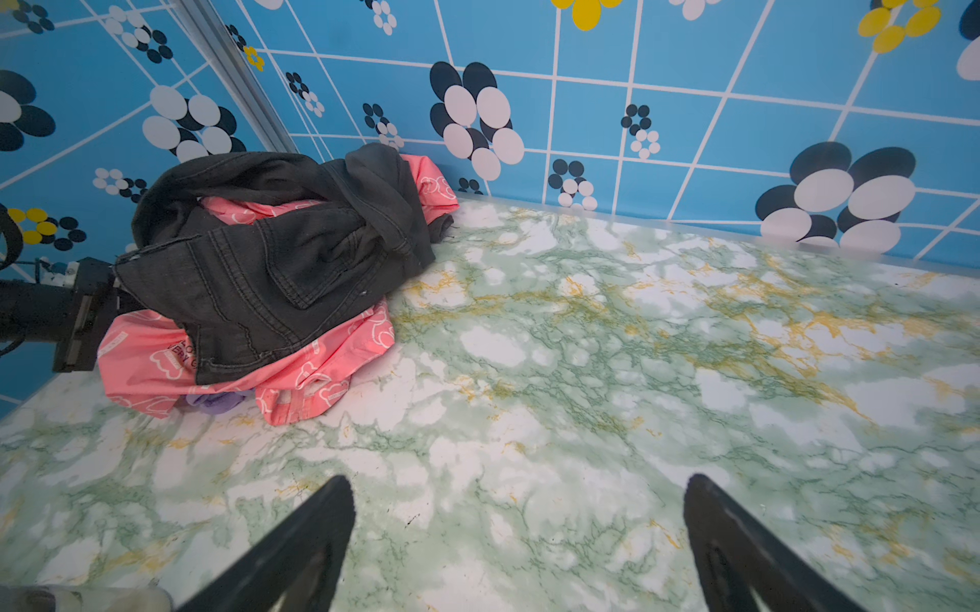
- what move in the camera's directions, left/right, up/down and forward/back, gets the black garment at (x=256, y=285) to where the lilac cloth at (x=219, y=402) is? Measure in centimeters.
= left by 7.2, down by 12.1 and forward by 4.0
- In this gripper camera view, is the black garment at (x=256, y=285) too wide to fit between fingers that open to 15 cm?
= yes
